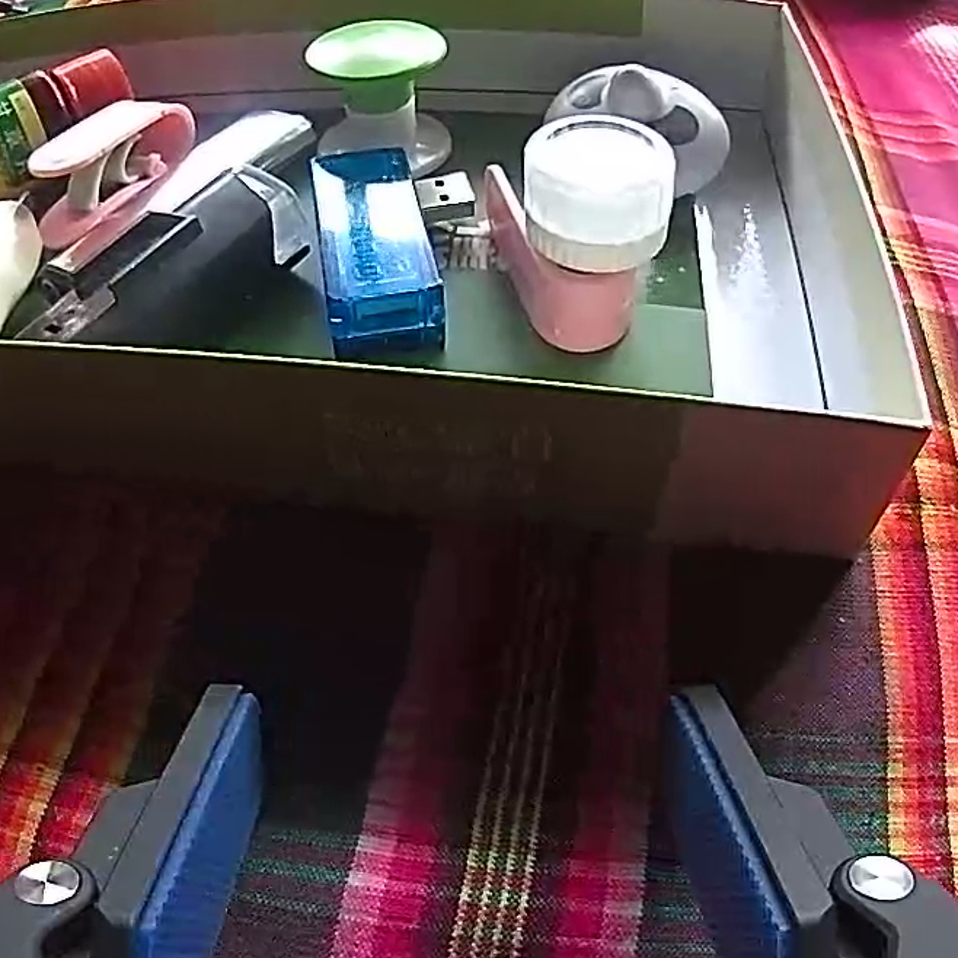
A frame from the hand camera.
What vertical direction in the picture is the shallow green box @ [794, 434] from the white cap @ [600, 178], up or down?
down

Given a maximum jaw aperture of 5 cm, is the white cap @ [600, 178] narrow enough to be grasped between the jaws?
yes

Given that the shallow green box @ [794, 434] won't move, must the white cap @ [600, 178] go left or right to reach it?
right

